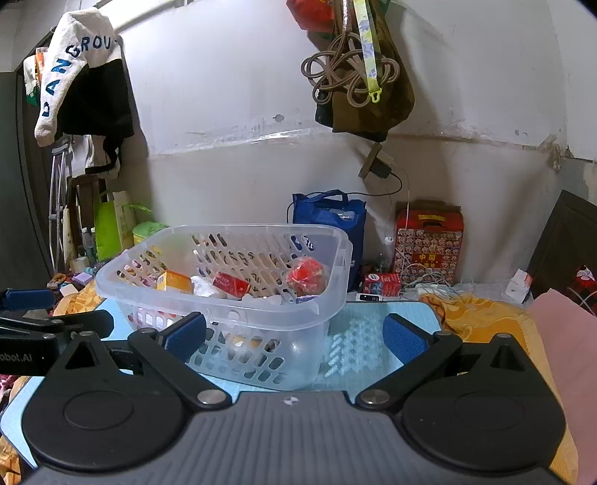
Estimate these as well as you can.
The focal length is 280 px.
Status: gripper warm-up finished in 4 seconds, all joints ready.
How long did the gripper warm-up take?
4 seconds
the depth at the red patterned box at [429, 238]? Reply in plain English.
I'd say 36.5 inches.
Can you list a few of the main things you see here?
Plastic basket, hanging bag, blue bag, crutch
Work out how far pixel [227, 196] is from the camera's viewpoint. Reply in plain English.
42.6 inches, roughly.
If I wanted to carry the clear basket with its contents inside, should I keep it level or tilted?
Level
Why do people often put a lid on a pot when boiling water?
A lid traps heat so the water boils faster.
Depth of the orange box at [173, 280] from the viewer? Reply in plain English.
It's roughly 14.1 inches from the lens.
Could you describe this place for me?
It's a cluttered room with worn white walls and a clear plastic basket of small packages on a light blue surface. Bags and clothing hang on the wall, and more belongings are piled around the edges. Dark gripper parts with blue pads fill the foreground.
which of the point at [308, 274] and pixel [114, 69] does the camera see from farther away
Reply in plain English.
The more distant is pixel [114, 69].
